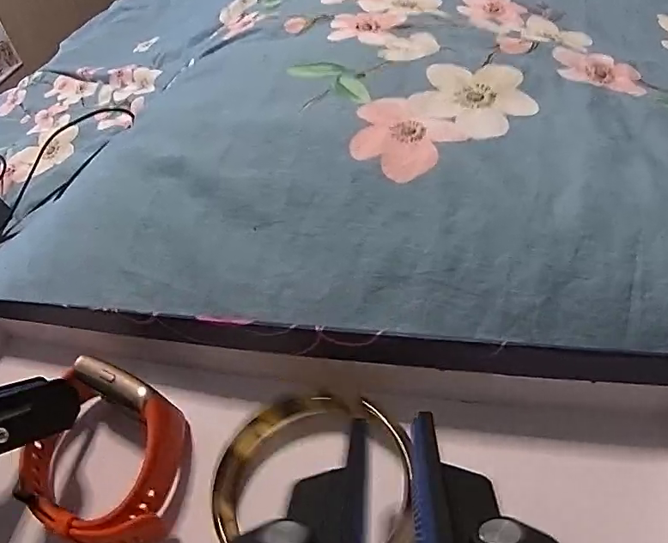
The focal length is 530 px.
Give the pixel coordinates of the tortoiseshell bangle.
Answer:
[245,466]

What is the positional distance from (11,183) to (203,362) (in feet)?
1.986

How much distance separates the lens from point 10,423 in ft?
0.454

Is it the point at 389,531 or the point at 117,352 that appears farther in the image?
the point at 117,352

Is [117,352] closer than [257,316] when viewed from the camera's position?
Yes

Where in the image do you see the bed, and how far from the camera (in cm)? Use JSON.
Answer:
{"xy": [555, 138], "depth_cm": 32.9}

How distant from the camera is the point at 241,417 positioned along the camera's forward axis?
0.549 feet

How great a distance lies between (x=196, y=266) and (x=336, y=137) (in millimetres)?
131

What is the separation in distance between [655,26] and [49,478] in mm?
676

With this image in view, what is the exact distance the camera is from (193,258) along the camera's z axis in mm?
361

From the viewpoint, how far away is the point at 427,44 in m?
0.432

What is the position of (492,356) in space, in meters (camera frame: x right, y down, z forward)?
(0.041, 0.022, 0.131)

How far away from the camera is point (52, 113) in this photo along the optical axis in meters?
0.750

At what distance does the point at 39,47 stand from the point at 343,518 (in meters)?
2.580

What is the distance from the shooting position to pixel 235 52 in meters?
0.488

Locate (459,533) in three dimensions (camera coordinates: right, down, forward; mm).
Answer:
(20, 43, 76)

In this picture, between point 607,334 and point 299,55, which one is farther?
point 299,55

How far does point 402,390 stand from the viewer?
0.149m

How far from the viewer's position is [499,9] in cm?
51.1
